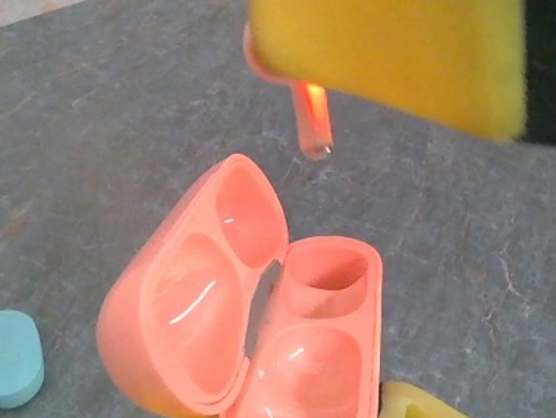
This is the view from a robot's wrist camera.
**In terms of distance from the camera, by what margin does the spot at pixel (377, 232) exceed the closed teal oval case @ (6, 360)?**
151 mm

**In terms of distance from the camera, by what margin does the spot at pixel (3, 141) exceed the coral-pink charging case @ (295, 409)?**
420 mm

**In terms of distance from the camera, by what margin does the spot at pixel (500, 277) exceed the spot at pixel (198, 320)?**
402 mm

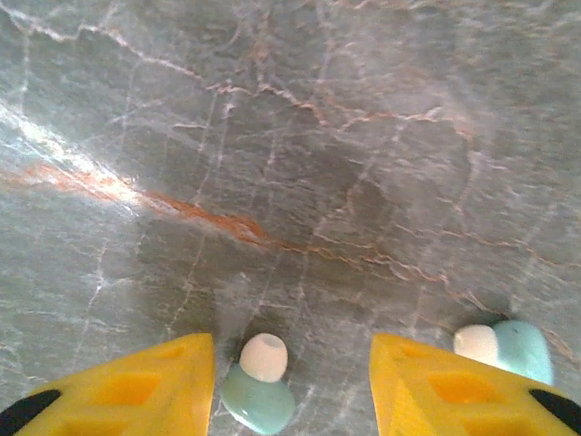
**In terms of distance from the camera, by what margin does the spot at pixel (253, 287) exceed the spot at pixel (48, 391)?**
30 mm

